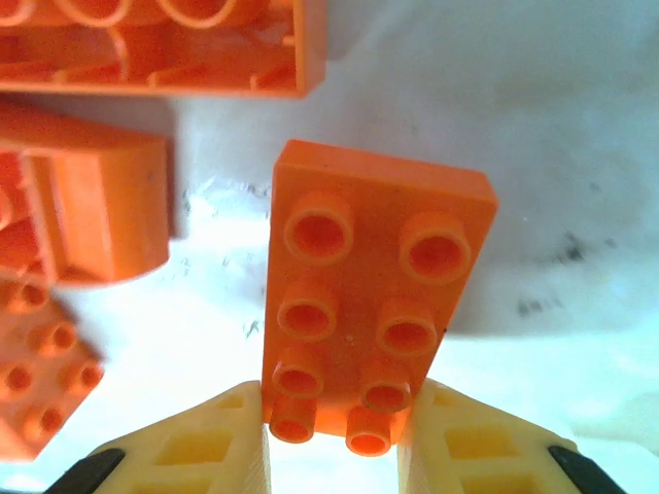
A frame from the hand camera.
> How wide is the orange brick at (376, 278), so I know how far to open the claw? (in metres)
0.030
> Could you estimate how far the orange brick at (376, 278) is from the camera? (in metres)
0.063
